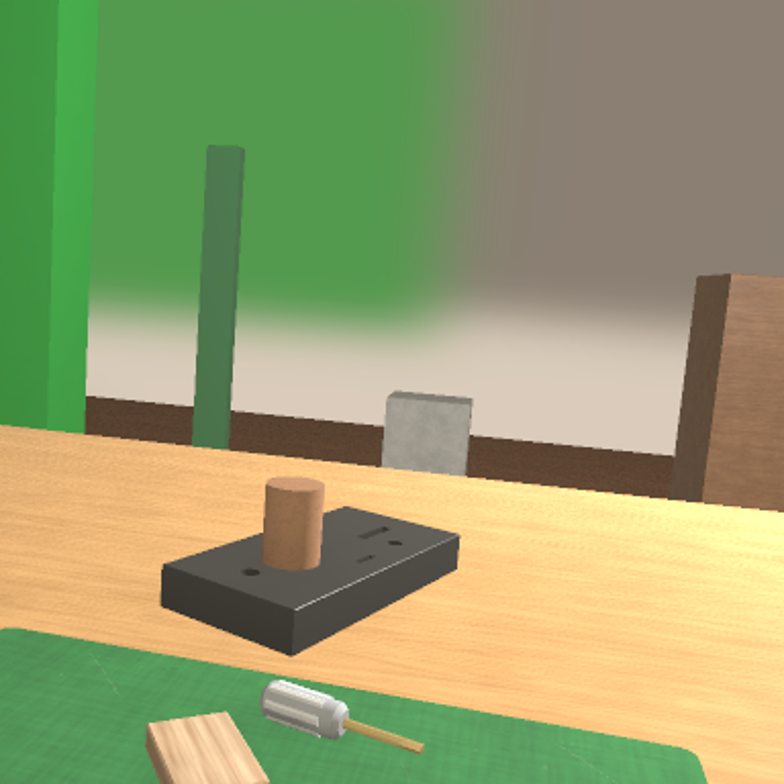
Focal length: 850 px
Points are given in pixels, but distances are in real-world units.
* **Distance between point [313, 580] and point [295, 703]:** 13.7 cm
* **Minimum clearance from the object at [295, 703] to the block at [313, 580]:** 6.3 cm
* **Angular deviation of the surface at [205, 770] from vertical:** 90°
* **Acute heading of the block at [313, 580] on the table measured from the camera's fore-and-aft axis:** 30°
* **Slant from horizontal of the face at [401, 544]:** 1°
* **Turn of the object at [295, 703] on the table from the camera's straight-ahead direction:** 67°
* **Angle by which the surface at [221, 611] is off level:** 90°
